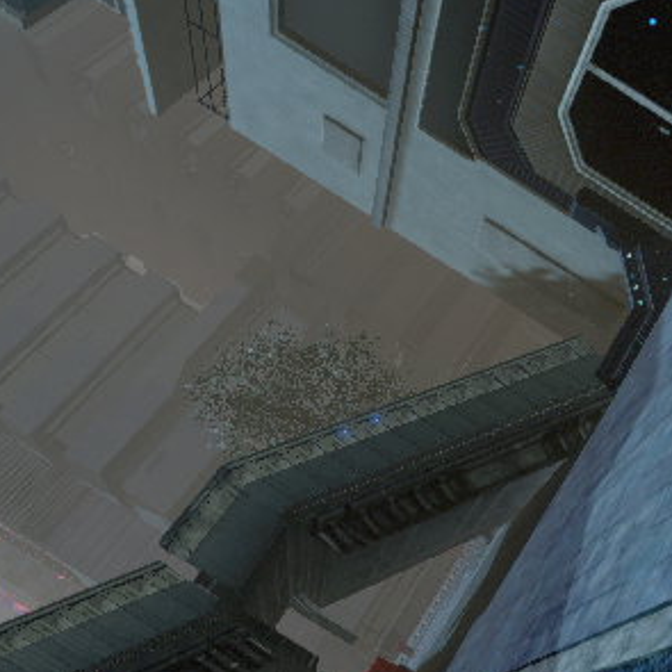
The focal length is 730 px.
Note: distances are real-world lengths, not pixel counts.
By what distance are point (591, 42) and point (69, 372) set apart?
26962mm

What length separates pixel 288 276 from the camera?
37930 millimetres

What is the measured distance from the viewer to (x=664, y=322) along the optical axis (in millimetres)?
10379

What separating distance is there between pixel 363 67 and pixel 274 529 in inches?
371

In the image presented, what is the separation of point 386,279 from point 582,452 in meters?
28.3

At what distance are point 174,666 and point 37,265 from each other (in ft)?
100

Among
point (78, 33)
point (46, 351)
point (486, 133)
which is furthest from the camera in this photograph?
point (78, 33)

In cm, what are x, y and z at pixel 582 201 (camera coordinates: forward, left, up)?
(1266, -427, 228)

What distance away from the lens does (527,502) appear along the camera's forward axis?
1366 centimetres

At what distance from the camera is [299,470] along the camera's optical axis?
10314 mm

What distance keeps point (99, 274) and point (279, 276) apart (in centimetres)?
783

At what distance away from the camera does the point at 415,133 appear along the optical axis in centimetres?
1526

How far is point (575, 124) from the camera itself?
12.9 metres

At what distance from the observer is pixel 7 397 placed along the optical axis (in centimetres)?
3307

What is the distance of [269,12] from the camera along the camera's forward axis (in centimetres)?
1564

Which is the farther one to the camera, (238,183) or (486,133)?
(238,183)

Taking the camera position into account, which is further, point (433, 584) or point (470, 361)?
point (470, 361)

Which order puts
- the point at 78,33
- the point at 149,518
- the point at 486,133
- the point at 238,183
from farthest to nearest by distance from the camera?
1. the point at 78,33
2. the point at 238,183
3. the point at 149,518
4. the point at 486,133

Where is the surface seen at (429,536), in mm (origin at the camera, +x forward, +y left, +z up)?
(12269, -1608, -3480)

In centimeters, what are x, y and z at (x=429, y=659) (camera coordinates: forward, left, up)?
(1345, -178, -636)

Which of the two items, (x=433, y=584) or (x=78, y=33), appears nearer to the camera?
(x=433, y=584)

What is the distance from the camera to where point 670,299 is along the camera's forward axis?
11.4 meters

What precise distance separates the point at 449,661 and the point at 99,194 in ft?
149
